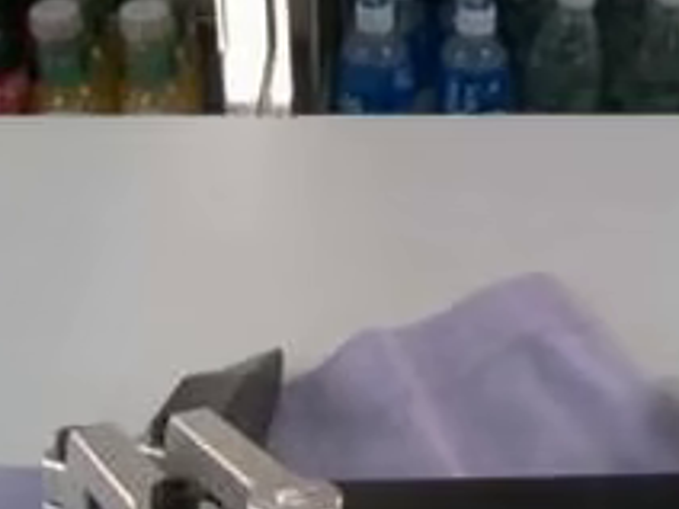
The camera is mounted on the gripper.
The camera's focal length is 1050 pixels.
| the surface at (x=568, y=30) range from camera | 69.1 cm |
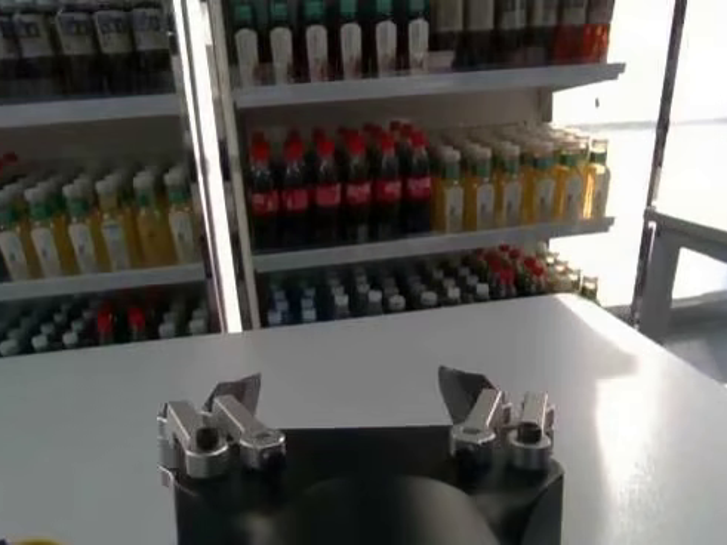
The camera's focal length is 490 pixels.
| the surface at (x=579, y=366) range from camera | 49.2 cm |
